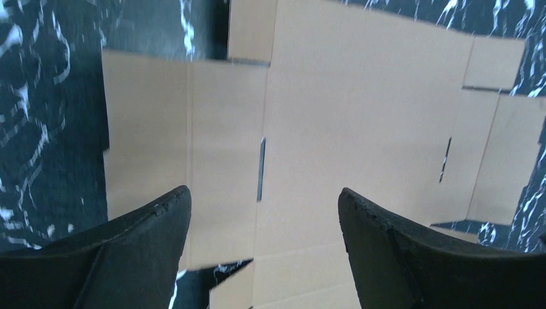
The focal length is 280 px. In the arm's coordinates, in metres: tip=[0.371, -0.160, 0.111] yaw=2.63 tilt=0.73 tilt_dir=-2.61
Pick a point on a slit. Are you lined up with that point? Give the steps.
Slit: at (450, 138)
Spot straight below the gripper: (218, 151)
Offset right in the picture ≈ 0.295 m
Offset up in the picture ≈ -0.011 m, ignoring height (the point only appears above the landing spot because of the viewpoint)
Picture right, in the arm's axes = (cos(yaw), sin(yaw)) = (cos(2.63), sin(2.63)) = (-0.872, 0.490)
Picture up, in the arm's axes = (-sin(yaw), cos(yaw)) = (-0.490, -0.872)
Move = offset right × picture right + offset up × picture up = 0.295 × (-0.872, 0.490) + (-0.011) × (-0.490, -0.872) = (-0.252, 0.154) m
Target = tip + move = (0.371, -0.160) + (-0.252, 0.154) = (0.119, -0.006) m
Length of the move = √((-0.252)² + 0.154²) = 0.295 m
Lined up (within 0.02 m)? 0.295 ≥ 0.02, so no
